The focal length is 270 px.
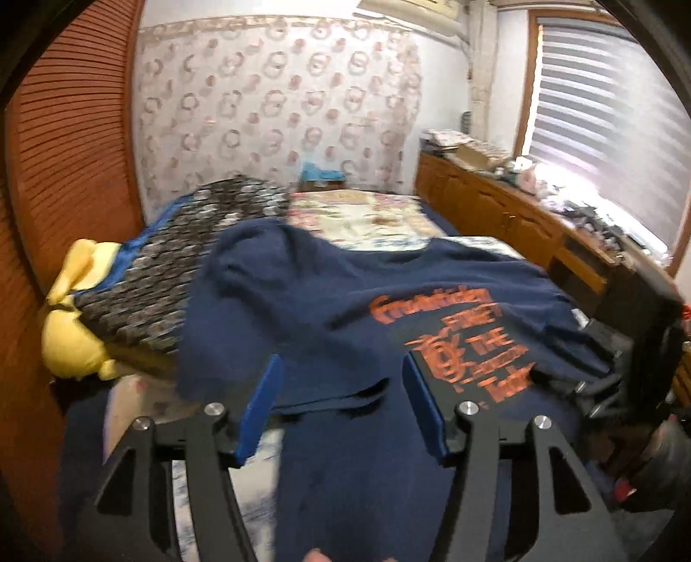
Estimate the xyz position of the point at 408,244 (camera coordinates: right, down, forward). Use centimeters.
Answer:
(11.9, -7.7, 46.9)

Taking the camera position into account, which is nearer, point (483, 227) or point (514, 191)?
point (514, 191)

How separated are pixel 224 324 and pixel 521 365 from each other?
1.038ft

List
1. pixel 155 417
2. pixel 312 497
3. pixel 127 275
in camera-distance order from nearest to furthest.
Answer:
pixel 312 497, pixel 155 417, pixel 127 275

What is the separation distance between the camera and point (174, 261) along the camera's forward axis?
0.793 ft

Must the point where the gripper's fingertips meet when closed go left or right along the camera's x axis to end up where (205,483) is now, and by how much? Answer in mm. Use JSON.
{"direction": "left", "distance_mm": 31}

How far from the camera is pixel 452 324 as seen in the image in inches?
11.58

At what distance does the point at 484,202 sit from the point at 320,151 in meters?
1.286

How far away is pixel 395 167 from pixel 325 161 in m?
0.620

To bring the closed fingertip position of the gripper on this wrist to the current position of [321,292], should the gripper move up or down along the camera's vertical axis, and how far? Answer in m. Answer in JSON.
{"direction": "up", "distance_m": 0.029}

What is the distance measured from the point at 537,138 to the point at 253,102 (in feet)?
7.000

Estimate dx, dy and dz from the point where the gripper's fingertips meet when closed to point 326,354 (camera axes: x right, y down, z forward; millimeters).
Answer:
(-16, 29, 113)

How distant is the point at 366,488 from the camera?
0.478ft

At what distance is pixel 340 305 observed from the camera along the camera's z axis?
0.290 meters

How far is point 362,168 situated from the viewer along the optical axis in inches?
80.96

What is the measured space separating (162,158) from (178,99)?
0.483 metres

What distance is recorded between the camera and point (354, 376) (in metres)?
0.228

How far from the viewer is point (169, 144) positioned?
1461 mm

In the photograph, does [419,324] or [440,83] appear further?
[440,83]

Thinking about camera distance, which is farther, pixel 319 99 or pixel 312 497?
pixel 319 99

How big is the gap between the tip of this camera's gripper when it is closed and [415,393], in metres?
0.047

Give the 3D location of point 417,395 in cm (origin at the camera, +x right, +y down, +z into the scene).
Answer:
(2.8, 4.0, 9.0)

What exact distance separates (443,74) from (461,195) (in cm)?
120.4

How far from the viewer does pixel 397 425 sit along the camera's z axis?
191 mm

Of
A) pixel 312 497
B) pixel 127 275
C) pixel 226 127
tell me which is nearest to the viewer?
pixel 312 497

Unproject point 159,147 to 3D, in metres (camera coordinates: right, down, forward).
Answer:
(-1.402, -1.062, 1.445)

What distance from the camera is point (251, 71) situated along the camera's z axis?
52.97 inches
